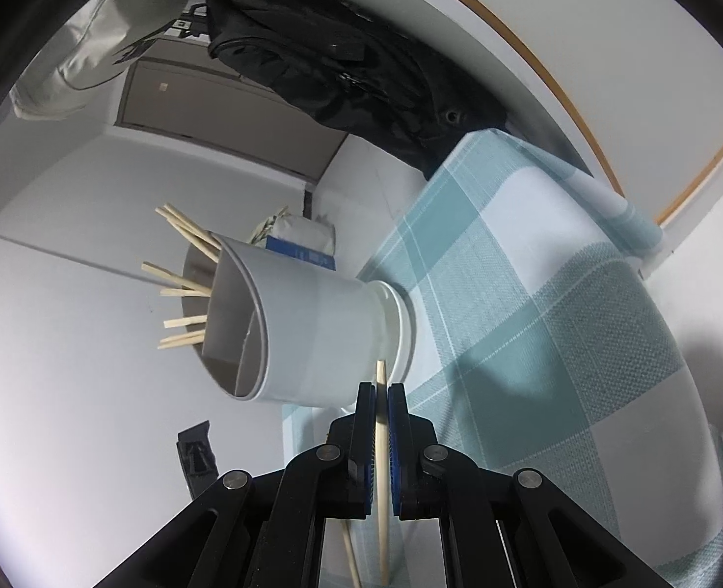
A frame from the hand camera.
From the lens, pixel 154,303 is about 117.8 centimeters away.
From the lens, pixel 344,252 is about 151.7 centimeters away.
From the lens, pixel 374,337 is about 20.7 centimeters away.
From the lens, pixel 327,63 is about 23.8 centimeters away.
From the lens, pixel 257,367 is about 19.8 centimeters away.
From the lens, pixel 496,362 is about 15.0 centimeters away.
